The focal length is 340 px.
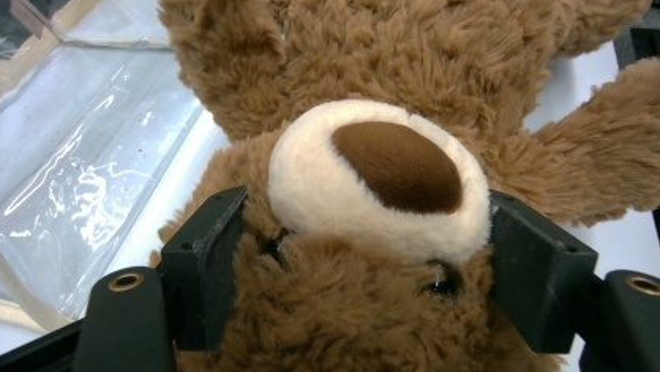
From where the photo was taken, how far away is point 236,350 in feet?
0.258

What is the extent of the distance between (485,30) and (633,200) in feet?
0.275

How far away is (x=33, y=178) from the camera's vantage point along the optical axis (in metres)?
0.256

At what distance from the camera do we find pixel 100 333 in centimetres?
5.2

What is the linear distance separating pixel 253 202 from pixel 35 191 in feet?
0.824

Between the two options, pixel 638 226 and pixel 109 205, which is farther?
pixel 109 205

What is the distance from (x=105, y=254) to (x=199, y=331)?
0.188 meters

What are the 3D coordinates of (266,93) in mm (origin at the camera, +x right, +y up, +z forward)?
(-29, 42, 155)

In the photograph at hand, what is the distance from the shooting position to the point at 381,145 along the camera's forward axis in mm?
86

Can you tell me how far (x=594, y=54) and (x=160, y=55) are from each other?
0.359m

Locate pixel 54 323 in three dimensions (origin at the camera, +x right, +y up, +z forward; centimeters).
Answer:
(-15.3, -7.7, 18.9)

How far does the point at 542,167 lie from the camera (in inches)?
4.88

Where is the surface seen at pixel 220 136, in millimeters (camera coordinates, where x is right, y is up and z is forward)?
(-82, 37, 255)

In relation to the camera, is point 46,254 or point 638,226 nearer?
point 638,226

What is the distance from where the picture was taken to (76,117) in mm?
285

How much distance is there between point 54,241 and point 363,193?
0.240 m

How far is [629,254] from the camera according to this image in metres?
0.176

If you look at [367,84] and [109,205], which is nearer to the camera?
[367,84]

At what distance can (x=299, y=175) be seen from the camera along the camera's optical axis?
3.33 inches

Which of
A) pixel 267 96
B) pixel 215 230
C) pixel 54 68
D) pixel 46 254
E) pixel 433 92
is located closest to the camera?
pixel 215 230

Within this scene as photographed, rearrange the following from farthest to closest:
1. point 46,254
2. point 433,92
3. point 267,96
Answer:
point 46,254, point 267,96, point 433,92

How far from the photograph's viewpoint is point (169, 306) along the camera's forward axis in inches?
2.52

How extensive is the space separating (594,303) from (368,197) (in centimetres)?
4.8
